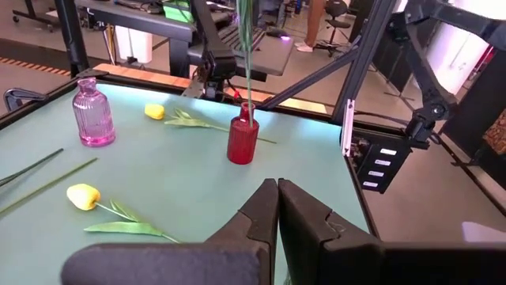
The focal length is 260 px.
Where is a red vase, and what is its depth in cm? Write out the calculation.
Position in the image: (243, 134)
Edge pixels: (229, 131), (257, 135)
Apparent span = sqrt((257 - 229)^2 + (135 - 131)^2) = 28 px
Real span: about 5.6 cm
Depth = focal length * real span / apparent span = 260 * 5.6 / 28 = 52.0 cm
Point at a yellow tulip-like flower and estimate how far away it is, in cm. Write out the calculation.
Position in the image: (83, 195)
Edge pixels: (70, 187), (96, 204)
Apparent span = sqrt((96 - 70)^2 + (204 - 187)^2) = 31 px
Real span: about 4.7 cm
Depth = focal length * real span / apparent span = 260 * 4.7 / 31 = 39.4 cm
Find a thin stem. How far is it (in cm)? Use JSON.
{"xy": [55, 181], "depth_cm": 42.4}
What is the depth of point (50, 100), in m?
0.603
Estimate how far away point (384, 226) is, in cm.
151.7
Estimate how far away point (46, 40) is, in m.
3.021
